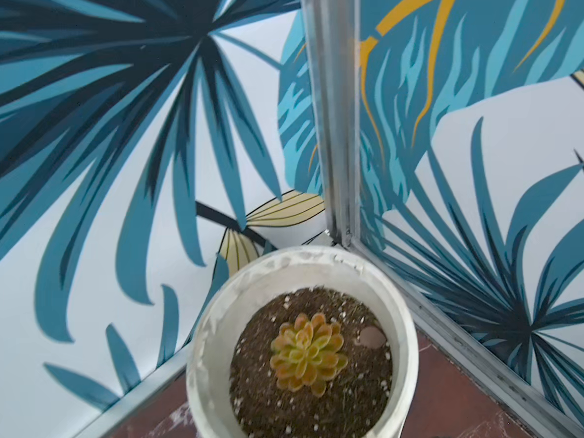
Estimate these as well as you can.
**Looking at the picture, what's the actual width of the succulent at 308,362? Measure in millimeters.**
65 mm

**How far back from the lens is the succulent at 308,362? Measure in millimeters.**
270 mm

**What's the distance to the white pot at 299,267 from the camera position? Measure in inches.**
11.7 in

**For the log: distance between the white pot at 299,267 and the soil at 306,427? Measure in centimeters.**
12.3 cm

